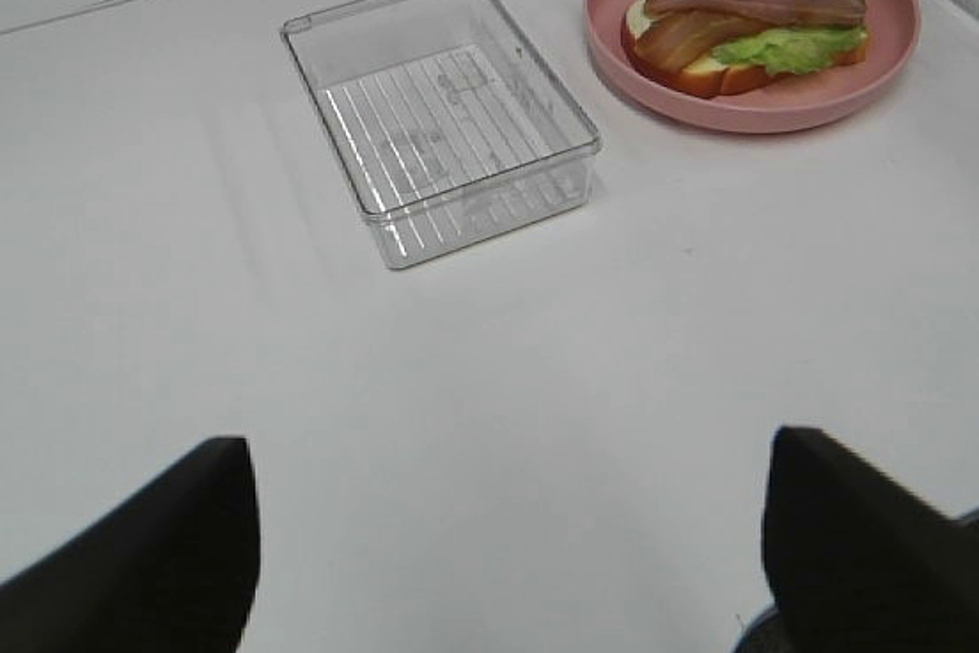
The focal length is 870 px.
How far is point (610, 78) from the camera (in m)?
0.553
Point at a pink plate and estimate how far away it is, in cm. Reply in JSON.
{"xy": [816, 98], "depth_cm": 53.6}
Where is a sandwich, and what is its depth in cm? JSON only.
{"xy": [733, 27], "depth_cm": 54.2}
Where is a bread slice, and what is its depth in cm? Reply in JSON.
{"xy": [706, 78], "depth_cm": 53.3}
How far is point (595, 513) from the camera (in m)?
0.375
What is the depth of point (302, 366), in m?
0.434
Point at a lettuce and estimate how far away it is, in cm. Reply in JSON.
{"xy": [784, 48], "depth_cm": 53.7}
